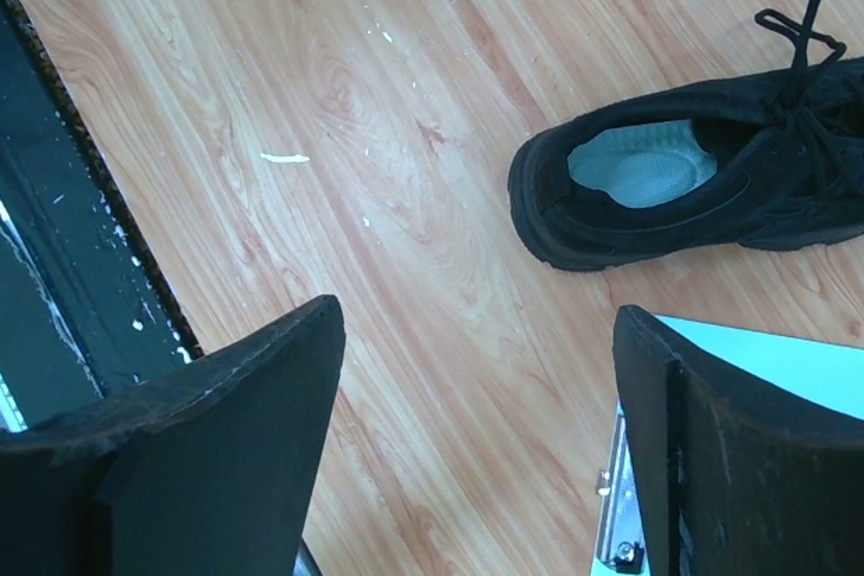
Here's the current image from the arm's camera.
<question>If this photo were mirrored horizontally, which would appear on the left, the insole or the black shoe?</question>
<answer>the black shoe</answer>
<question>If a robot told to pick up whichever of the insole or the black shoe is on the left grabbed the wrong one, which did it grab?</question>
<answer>the black shoe</answer>
